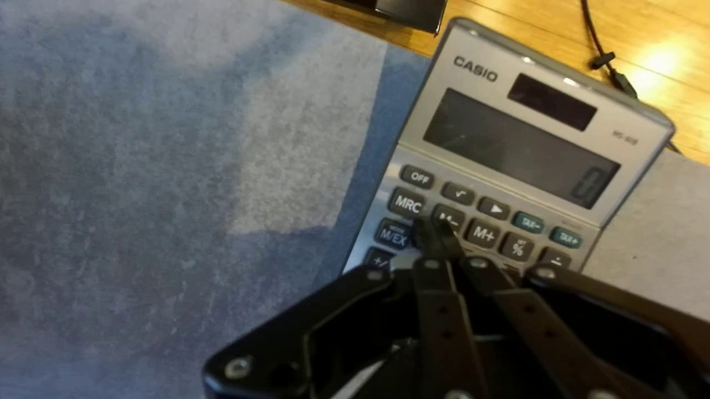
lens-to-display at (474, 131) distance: 16.8 cm
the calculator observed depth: 17.1 cm
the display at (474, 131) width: 2.3 cm
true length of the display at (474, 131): 8.2 cm
